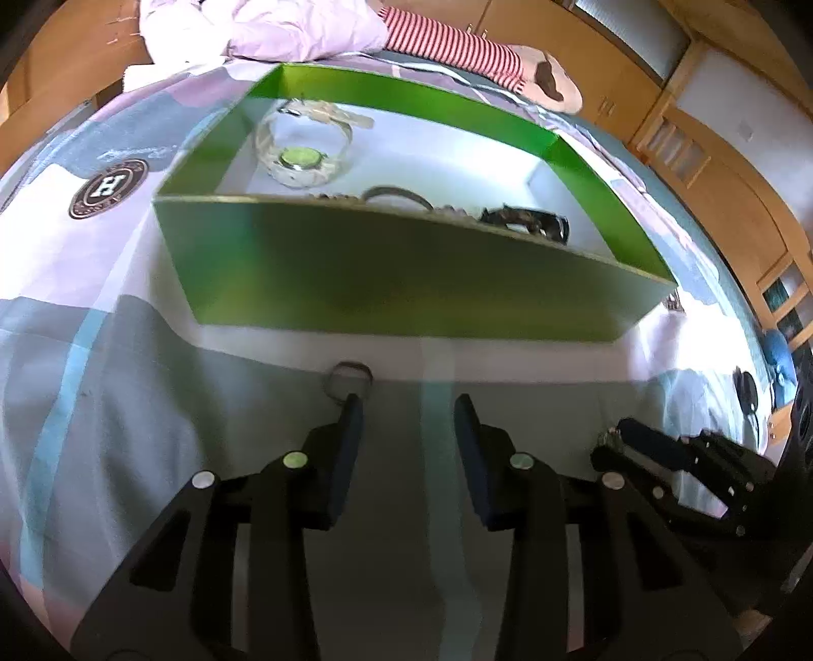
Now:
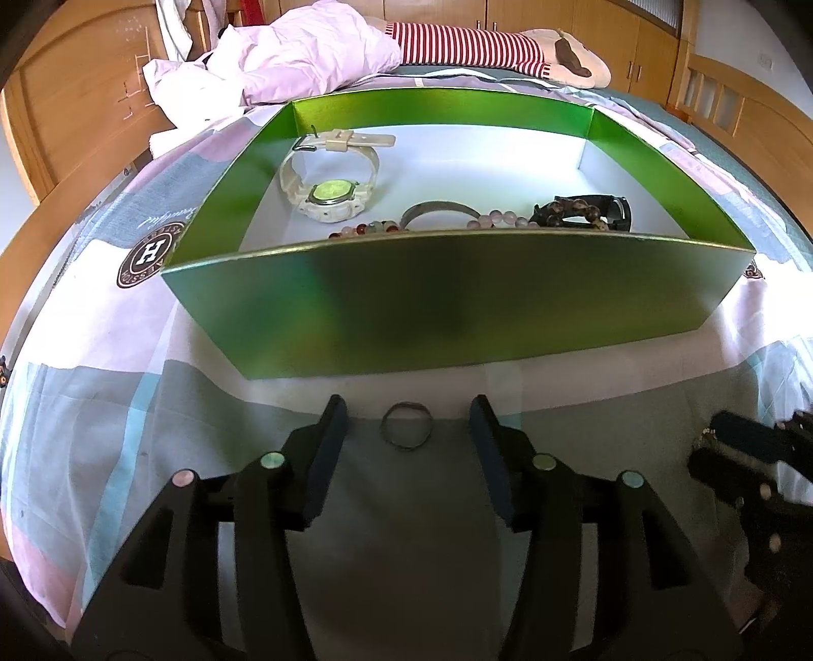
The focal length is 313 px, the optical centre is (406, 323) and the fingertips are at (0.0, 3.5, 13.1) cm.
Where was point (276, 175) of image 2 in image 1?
[253, 131]
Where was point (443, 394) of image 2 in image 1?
[382, 358]
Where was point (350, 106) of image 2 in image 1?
[333, 80]
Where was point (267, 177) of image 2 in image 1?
[245, 131]
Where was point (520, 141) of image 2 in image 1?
[480, 147]
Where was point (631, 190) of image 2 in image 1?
[573, 212]
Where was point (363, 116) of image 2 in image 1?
[341, 93]
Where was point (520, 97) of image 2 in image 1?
[491, 109]
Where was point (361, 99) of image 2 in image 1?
[344, 77]
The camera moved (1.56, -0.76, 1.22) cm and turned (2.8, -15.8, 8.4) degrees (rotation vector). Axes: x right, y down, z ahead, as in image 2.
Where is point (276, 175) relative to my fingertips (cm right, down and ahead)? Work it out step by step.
In image 1: (253, 131)
Lens distortion: too large to triangulate
Estimated depth: about 17.3 cm
Right of the camera: about -8.4 cm
Down from the camera: about -9.5 cm
From the fingertips = (right, down, depth) - fingertips = (-8.4, -9.5, 17.3) - (0.0, 3.5, 13.1) = (-8.4, -13.0, 4.2) cm
Is that point where the fingertips would close? no
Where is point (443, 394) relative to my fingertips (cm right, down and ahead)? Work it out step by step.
In image 1: (382, 358)
Lens distortion: small
With the camera's turn undone = (382, 358) rotated by (-2.8, 15.8, -8.4) degrees = (476, 371)
Disparity in x = 476 - 443 = 33 px
Pixels from centre = 476 - 406 = 70 px
Depth = (focal length * move right - pixels from centre * move ahead) / disparity = (313 * 1.56 - 70 * 1.22) / 33 = (488.28 - 85.4) / 33 = 402.88 / 33 = 12.2 cm
Right of the camera = (x - centre x) * depth / focal length = (443 - 406) * 12.2 / 313 = 1.4 cm
Down from the camera = (y - centre y) * depth / focal length = (394 - 323) * 12.2 / 313 = 2.8 cm
From the fingertips = (right, down, depth) - fingertips = (1.4, 2.8, 12.2) - (0.0, 3.5, 13.1) = (1.4, -0.7, -0.9) cm
Is that point where the fingertips would close? yes
